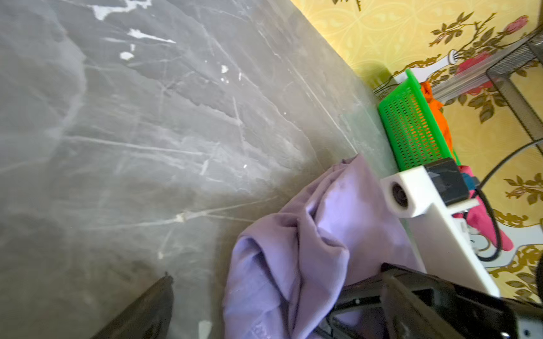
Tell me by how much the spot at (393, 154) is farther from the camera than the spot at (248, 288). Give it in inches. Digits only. 15
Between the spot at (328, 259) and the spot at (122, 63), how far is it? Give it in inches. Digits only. 6
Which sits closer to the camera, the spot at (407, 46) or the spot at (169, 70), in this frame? spot at (169, 70)
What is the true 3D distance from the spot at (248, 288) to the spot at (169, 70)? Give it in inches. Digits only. 6
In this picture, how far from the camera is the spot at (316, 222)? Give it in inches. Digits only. 6
